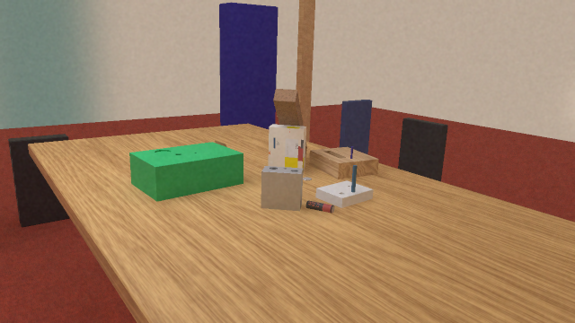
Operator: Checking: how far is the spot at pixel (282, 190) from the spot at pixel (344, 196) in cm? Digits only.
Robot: 12.0
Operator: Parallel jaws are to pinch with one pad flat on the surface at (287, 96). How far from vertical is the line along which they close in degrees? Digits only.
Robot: 48
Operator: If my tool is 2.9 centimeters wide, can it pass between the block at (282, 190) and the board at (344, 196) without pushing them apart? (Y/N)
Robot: Y
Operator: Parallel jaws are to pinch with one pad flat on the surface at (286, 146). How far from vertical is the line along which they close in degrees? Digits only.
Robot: 90
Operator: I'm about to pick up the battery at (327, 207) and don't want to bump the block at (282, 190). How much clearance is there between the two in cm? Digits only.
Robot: 1.0
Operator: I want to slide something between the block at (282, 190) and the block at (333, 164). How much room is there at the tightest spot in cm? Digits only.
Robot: 18.4
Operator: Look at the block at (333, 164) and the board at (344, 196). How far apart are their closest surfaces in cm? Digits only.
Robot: 6.9
